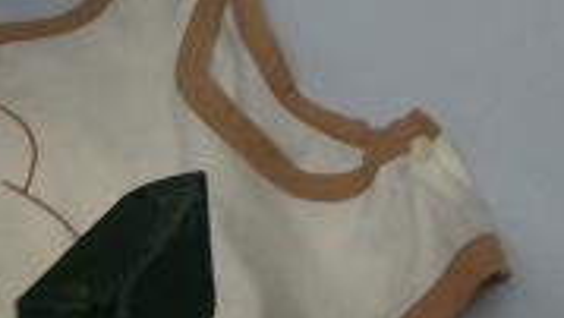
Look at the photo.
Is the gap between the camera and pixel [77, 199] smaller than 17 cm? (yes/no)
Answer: no
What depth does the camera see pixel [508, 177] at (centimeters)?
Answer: 23 cm.
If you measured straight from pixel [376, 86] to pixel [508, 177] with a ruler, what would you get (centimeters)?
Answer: About 6 cm apart.
